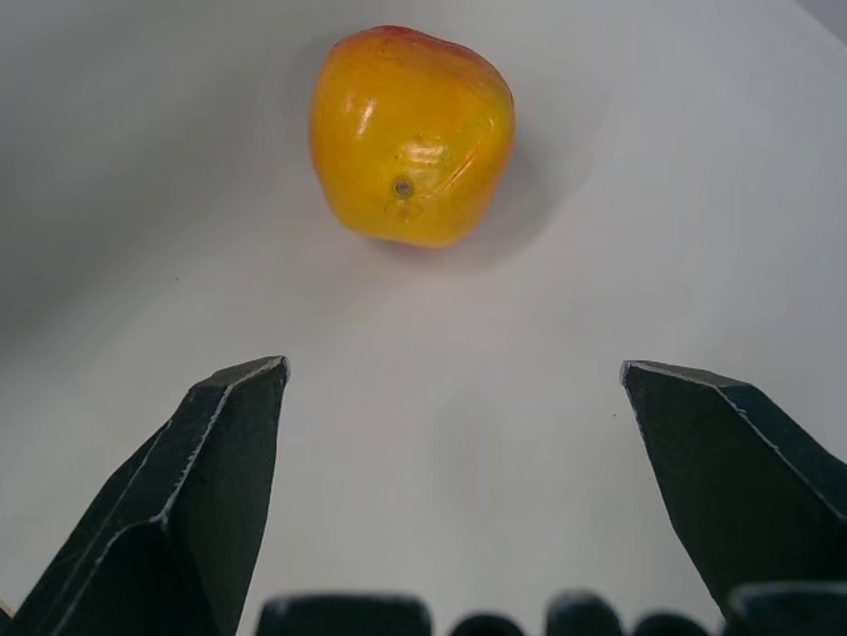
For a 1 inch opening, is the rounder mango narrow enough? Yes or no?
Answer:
no
